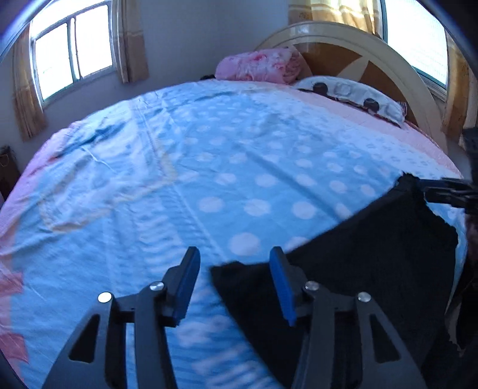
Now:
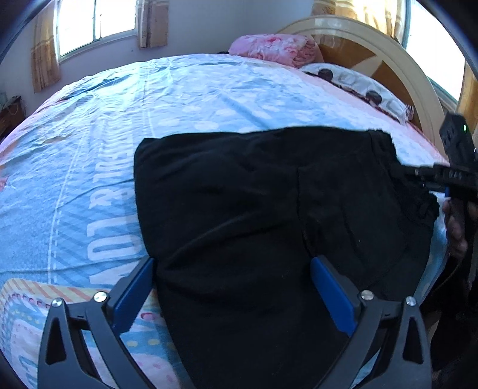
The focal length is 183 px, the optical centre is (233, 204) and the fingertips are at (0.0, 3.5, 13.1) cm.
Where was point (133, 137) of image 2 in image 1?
[181, 236]
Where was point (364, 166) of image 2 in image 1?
[404, 233]
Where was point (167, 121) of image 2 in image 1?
[208, 203]
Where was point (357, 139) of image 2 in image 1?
[398, 202]
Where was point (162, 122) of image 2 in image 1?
[204, 207]
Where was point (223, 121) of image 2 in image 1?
[272, 196]
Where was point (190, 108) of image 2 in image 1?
[224, 178]
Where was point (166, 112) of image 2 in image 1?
[200, 188]
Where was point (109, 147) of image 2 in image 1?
[155, 253]
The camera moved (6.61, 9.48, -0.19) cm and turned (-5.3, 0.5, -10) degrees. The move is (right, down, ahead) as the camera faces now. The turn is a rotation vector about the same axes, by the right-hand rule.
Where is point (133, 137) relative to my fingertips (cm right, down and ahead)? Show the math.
In image 1: (181, 236)
Lens distortion: too large to triangulate
Estimated depth ≈ 20.4 cm
Right of the camera ≈ -13.2 cm
Down from the camera ≈ -8.9 cm
Offset = (right, down, depth) - fingertips = (-13.2, -8.9, 20.4) - (0.0, 3.5, 13.1) = (-13.2, -12.4, 7.3) cm
Is that point where the fingertips would close? no
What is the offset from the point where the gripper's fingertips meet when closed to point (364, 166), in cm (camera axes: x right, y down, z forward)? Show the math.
In image 1: (404, 233)
Lens distortion: too large to triangulate
Estimated depth ≈ 14.5 cm
Right of the camera ≈ 12.9 cm
Down from the camera ≈ -3.8 cm
Offset = (right, down, depth) - fingertips = (12.9, -3.8, 14.5) - (0.0, 3.5, 13.1) = (12.9, -7.3, 1.4) cm
Is that point where the fingertips would close? no
